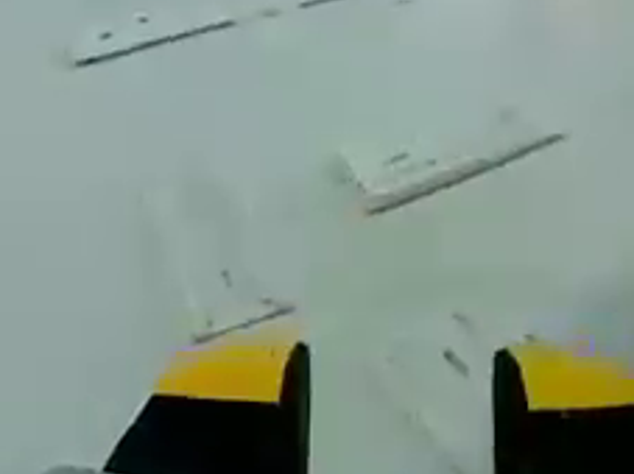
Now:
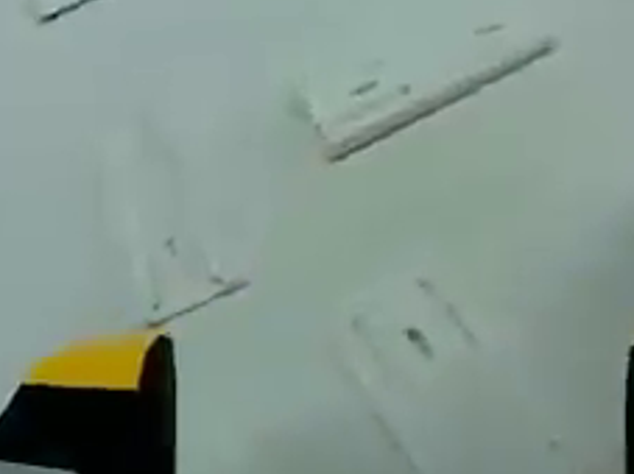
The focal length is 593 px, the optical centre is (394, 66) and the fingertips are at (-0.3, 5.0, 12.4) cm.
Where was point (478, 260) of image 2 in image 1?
[501, 308]
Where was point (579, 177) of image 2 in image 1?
[586, 240]
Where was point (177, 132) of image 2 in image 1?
[222, 182]
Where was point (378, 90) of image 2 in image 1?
[409, 160]
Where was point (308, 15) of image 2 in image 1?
[341, 93]
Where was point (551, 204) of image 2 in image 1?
[563, 261]
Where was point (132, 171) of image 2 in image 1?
[175, 211]
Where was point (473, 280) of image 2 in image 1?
[498, 322]
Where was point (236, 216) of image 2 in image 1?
[283, 255]
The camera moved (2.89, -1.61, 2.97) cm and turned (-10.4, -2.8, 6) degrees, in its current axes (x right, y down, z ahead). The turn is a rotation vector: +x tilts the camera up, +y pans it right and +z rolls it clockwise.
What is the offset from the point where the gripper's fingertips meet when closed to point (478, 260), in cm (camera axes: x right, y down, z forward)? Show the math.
Same point in image 1: (501, 308)
Lens distortion: too large to triangulate
Depth ~ 17.1 cm
Right of the camera ~ 2.6 cm
Down from the camera ~ 5.9 cm
Offset = (right, down, depth) - fingertips = (2.6, 5.9, 17.1) - (-0.3, 5.0, 12.4) = (2.9, 0.9, 4.7) cm
Between the fingers? no
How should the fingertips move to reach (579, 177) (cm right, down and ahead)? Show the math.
Same point in image 1: (586, 240)
Lens distortion: too large to triangulate
Depth ~ 18.8 cm
Right of the camera ~ 6.1 cm
Down from the camera ~ 3.7 cm
Offset = (right, down, depth) - fingertips = (6.1, 3.7, 18.8) - (-0.3, 5.0, 12.4) = (6.4, -1.3, 6.4) cm
Between the fingers? no
